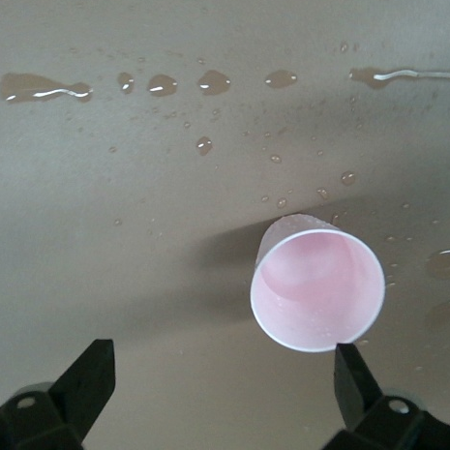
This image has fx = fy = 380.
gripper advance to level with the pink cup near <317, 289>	123 millimeters
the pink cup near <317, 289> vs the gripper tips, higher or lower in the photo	higher
